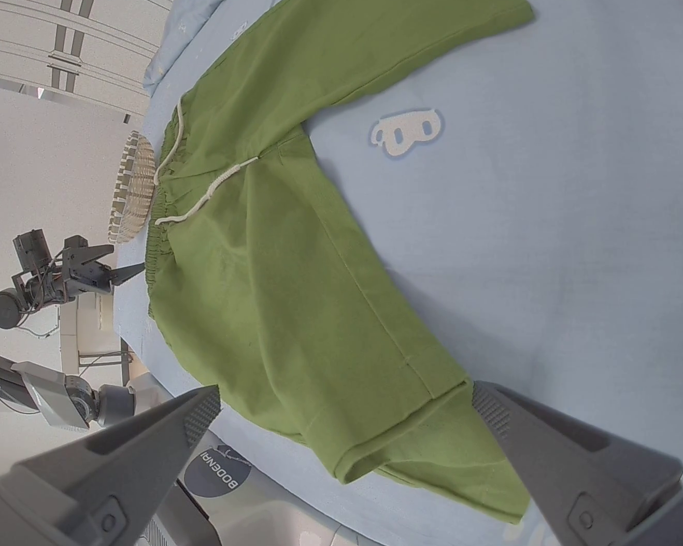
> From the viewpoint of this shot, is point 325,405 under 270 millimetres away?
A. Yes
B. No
A.
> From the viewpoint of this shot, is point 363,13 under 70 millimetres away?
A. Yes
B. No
B.
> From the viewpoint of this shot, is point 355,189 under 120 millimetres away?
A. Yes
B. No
B.
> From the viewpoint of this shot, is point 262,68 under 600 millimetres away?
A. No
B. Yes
B.
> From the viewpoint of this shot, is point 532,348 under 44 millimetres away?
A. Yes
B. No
B.
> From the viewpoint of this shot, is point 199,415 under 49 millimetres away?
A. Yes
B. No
B.
